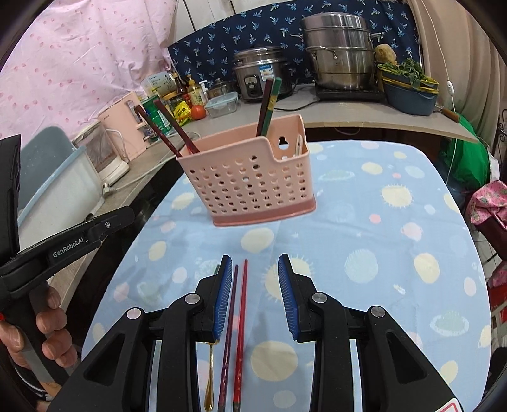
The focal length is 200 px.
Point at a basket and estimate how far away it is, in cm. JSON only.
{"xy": [249, 179], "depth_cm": 27.5}
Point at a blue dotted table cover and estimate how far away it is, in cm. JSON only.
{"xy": [386, 238], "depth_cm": 23.6}
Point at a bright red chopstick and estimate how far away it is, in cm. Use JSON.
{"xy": [241, 326], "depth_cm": 21.5}
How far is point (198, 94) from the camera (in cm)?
89.8
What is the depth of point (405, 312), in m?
0.16
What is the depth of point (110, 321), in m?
0.25
